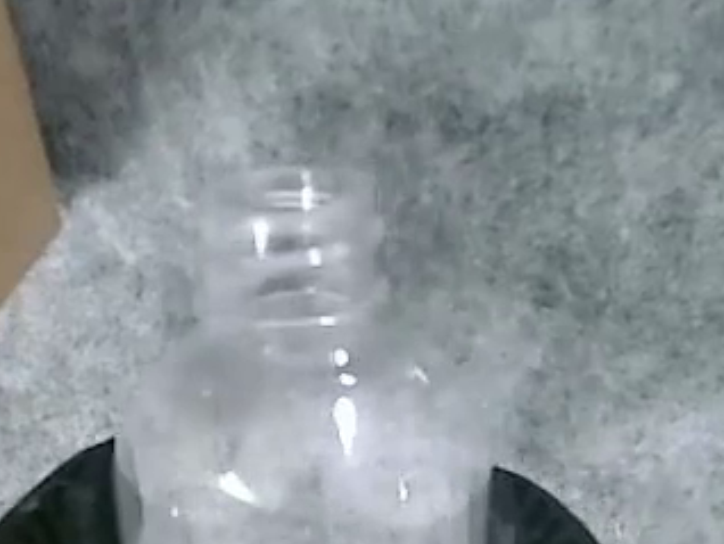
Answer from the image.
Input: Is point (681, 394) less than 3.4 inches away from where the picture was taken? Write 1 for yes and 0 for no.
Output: 0
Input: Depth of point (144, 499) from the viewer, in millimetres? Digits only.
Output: 123
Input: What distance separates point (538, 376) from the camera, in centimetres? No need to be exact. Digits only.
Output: 13
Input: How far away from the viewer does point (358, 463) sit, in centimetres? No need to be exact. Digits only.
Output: 12
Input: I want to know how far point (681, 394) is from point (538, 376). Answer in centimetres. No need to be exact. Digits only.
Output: 2
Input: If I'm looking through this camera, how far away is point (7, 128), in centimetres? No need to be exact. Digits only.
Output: 10
